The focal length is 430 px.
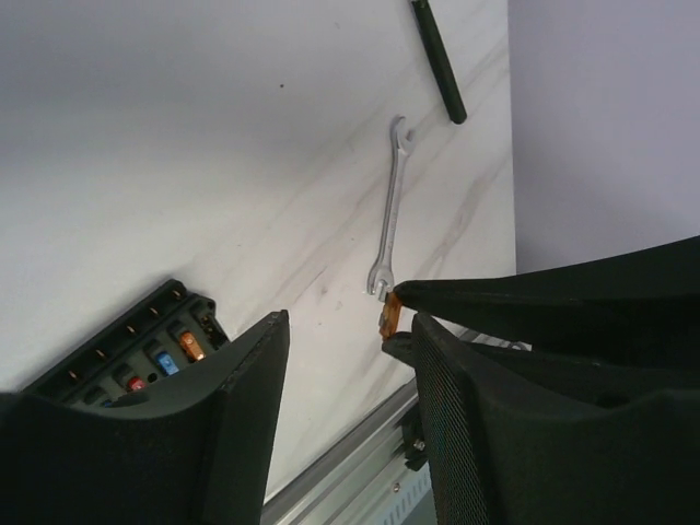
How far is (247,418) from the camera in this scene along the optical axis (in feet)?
0.318

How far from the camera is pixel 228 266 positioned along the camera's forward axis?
27.9 centimetres

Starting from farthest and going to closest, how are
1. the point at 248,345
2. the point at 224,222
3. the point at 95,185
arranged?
1. the point at 224,222
2. the point at 95,185
3. the point at 248,345

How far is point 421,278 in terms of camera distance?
45.8 cm

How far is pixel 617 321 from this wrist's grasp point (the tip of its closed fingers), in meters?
0.104

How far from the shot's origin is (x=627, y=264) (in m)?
0.150

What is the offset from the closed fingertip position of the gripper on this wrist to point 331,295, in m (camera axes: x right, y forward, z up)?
(-0.009, 0.205, -0.008)

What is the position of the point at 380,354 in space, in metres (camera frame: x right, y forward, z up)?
(0.029, 0.413, -0.087)

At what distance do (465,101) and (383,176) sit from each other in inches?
7.28

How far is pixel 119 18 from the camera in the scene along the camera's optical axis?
217 millimetres

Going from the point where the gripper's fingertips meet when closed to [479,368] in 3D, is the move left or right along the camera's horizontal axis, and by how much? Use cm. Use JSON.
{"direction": "right", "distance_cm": 3.5}

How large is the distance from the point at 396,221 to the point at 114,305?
25.8 centimetres

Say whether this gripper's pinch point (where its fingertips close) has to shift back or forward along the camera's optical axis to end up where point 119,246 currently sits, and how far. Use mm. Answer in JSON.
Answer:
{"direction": "forward", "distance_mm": 78}

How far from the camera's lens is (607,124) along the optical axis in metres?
0.550

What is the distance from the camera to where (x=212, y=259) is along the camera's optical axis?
10.60 inches

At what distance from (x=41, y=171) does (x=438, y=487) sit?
0.214 metres

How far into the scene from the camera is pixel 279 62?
0.294 metres

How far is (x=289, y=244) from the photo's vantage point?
0.315 m

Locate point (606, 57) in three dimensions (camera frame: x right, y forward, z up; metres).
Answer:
(0.320, 0.529, 0.259)

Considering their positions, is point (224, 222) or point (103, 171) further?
point (224, 222)

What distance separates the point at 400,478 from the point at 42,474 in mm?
470

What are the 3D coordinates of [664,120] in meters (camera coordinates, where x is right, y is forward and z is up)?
(0.383, 0.516, 0.175)

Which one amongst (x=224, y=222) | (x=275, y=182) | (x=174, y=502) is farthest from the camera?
(x=275, y=182)

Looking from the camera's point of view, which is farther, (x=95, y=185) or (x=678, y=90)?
(x=678, y=90)

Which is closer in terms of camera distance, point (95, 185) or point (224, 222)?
point (95, 185)

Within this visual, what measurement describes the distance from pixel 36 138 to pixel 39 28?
4.9 centimetres

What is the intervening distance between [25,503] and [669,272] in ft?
0.565
